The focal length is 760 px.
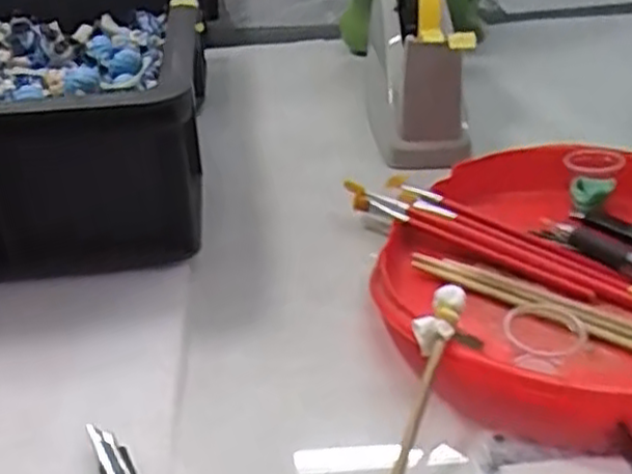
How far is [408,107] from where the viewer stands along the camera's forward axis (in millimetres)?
604

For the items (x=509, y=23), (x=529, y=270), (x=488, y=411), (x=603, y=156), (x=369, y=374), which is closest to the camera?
(x=488, y=411)

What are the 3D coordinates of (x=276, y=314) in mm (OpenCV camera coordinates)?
(-24, 46, 451)

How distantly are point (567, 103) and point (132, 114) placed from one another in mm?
453

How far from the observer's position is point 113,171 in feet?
1.529

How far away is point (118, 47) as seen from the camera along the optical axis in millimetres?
662

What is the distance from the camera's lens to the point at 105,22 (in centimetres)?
75.9

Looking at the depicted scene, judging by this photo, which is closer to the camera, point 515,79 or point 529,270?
point 529,270

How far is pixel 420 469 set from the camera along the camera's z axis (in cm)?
34.9

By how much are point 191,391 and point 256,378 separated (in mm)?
36

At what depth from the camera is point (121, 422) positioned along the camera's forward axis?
14.86 inches

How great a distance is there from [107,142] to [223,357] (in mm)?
147

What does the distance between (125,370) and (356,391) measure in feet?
0.411

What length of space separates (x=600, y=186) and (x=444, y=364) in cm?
23.5

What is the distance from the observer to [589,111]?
72.0cm

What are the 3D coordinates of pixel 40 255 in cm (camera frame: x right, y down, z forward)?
(-17.7, 1.2, 47.5)

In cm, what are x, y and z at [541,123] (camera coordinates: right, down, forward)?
(19.8, -10.0, 69.2)

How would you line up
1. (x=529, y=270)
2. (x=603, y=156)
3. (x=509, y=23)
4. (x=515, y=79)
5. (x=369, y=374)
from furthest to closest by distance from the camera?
(x=509, y=23) → (x=515, y=79) → (x=603, y=156) → (x=529, y=270) → (x=369, y=374)

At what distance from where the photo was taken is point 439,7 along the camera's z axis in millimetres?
634

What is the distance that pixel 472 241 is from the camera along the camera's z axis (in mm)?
497

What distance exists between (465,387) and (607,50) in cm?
57.0

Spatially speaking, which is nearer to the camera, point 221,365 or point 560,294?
point 221,365

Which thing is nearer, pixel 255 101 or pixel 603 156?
pixel 603 156
